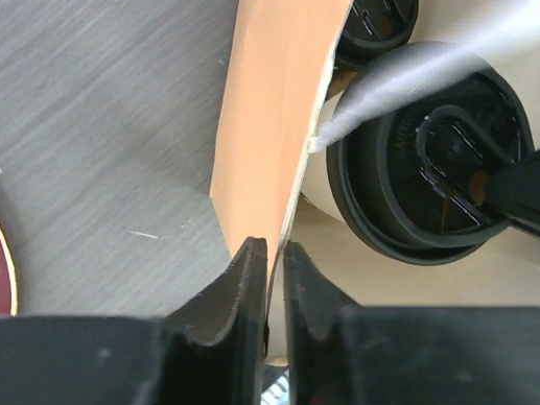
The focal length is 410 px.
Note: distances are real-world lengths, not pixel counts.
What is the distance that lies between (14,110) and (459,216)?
1.117 ft

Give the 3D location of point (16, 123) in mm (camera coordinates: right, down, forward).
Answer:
(-205, -64, 334)

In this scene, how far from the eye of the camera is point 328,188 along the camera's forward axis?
0.527 feet

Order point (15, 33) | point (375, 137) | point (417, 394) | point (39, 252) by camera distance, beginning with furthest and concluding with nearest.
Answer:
point (39, 252), point (15, 33), point (375, 137), point (417, 394)

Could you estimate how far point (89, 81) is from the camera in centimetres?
34.1

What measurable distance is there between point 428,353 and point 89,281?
0.382m

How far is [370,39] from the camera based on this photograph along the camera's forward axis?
0.246m

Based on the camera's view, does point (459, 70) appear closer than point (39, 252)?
Yes

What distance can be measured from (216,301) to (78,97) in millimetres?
313

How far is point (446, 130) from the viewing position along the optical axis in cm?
14.8

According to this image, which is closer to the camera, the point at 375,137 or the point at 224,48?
the point at 375,137

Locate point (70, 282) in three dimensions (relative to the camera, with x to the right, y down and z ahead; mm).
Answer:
(-175, 70, 364)

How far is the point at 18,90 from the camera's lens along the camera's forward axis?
33.1 cm

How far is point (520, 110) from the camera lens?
0.509 ft

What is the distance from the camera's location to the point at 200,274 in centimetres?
39.0

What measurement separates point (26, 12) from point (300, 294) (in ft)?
1.148

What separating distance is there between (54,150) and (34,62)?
2.83 inches

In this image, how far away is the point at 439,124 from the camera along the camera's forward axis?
146mm

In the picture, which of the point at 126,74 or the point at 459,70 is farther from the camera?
the point at 126,74

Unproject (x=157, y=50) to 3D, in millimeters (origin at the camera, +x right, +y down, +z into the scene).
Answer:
(-96, -130, 349)

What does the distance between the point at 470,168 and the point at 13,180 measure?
0.344 m

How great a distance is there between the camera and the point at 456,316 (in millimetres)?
35

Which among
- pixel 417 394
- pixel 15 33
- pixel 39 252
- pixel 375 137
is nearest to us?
pixel 417 394
